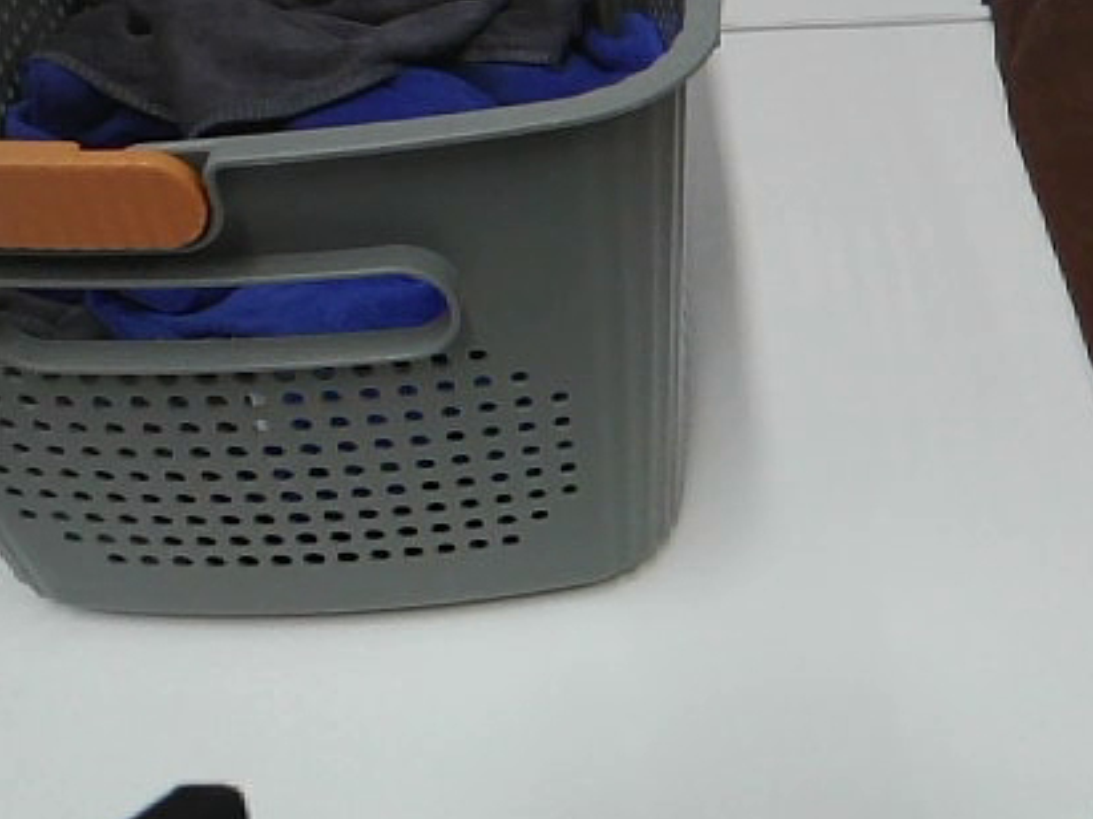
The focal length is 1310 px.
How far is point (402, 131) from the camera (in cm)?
29.6
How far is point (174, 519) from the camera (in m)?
0.399
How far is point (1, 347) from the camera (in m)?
0.342
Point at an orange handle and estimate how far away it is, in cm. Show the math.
Position in the image: (14, 192)
Endpoints: (17, 252), (21, 143)
Size in pixels = √((21 − 17)² + (252 − 143)²) = 109 px
Real size ≈ 2.6 cm
Distance from the camera = focal length × real size ÷ size in pixels = 1310 × 2.6 ÷ 109 = 31.2 cm
